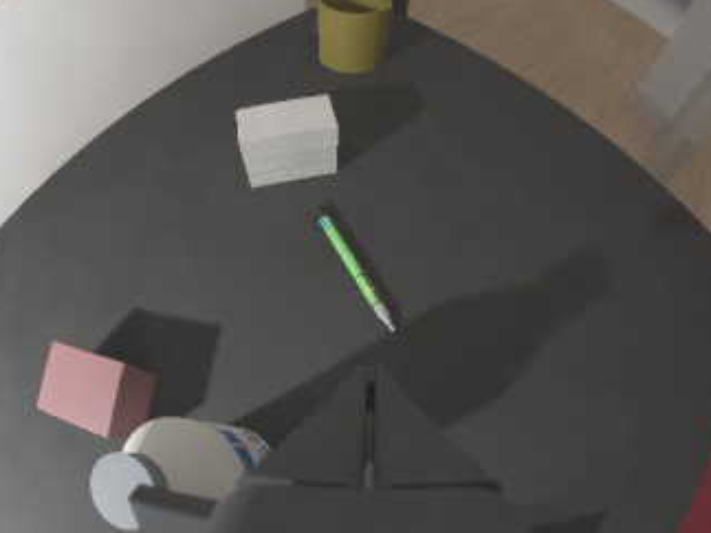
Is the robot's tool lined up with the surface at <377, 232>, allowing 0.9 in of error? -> Nope
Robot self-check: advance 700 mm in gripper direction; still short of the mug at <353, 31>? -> Nope
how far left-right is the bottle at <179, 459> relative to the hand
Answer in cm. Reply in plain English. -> The left/right gap between the gripper fingers and the bottle at <179, 459> measures 8.1 cm to the left.
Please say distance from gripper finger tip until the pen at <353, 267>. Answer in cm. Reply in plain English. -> Distance from the claw tips to the pen at <353, 267> is estimated at 19.1 cm.
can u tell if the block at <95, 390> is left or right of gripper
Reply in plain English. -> The block at <95, 390> lies to the gripper's left.
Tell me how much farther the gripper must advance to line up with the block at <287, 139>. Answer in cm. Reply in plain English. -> Along the gripper's pointing direction, the block at <287, 139> lies ahead of the fingertips by 19.7 cm.
